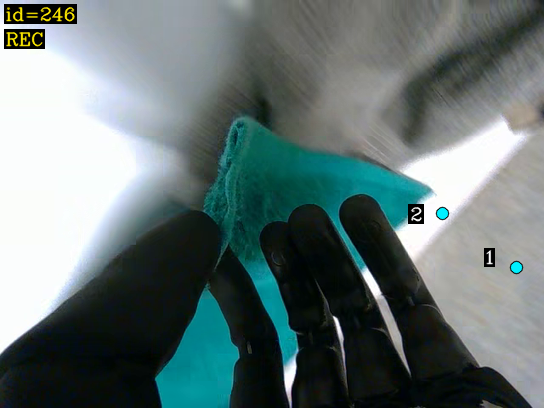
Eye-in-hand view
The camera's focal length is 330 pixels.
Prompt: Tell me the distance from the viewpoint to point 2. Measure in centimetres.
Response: ~56cm

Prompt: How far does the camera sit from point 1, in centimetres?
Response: ~53cm

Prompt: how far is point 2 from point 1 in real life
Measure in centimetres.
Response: ~14cm

